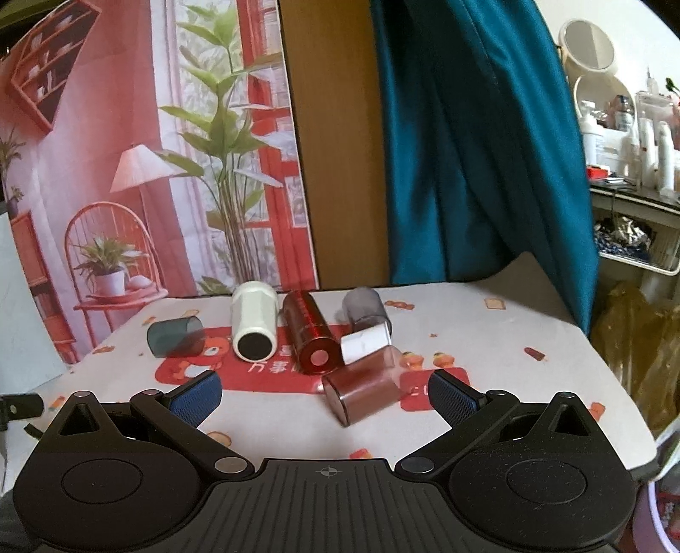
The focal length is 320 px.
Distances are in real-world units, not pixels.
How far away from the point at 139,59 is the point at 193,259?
0.69m

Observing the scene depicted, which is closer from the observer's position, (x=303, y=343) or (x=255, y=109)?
(x=303, y=343)

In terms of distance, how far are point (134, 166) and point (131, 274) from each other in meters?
0.36

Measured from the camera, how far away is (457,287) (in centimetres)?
64.1

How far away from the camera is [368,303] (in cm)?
50.0

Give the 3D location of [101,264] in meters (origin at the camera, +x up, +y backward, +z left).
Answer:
(0.119, -0.892, 0.795)

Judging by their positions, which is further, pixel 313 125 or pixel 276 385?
pixel 313 125

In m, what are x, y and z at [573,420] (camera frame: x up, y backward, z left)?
(-0.034, -0.064, -0.069)

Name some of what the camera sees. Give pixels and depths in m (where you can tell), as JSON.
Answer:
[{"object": "blue curtain", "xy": [468, 149], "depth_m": 0.468}, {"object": "brown see-through cup", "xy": [364, 394]}, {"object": "red metallic cylinder", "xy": [308, 336], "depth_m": 0.440}, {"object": "cloth", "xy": [238, 374], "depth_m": 0.466}, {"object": "printed backdrop", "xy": [149, 170], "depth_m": 0.777}, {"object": "small white cup", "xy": [366, 343], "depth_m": 0.420}]

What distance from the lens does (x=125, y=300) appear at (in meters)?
0.95

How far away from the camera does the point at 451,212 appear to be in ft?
1.86

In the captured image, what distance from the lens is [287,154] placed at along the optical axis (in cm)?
79.5

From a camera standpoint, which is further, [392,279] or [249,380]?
[392,279]

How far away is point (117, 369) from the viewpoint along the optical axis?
0.50 m

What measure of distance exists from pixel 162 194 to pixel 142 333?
0.44 metres

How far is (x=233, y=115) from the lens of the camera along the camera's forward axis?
0.74 meters

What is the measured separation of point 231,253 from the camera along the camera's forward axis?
2.985 feet

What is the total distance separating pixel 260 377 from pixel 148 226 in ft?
2.30
